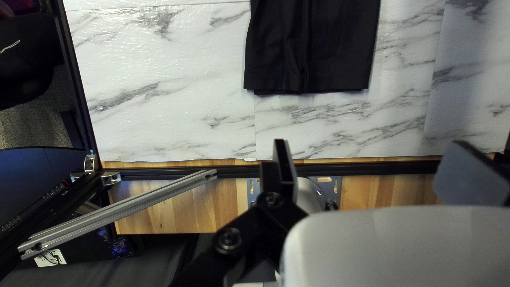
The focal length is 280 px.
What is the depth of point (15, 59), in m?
0.882
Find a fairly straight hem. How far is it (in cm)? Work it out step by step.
Location: (332, 87)
Opposite edges: (243, 86), (368, 86)
Span in the image = 368 - 243 = 125 px
True span: about 21.0 cm
Distance = focal length * true span / span in the image = 280 * 21.0 / 125 = 47.0 cm
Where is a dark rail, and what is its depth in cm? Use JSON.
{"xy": [372, 169], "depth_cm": 53.6}
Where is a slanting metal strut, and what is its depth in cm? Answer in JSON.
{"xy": [127, 206], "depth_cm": 44.3}
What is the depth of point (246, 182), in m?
0.562
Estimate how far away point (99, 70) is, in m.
0.494
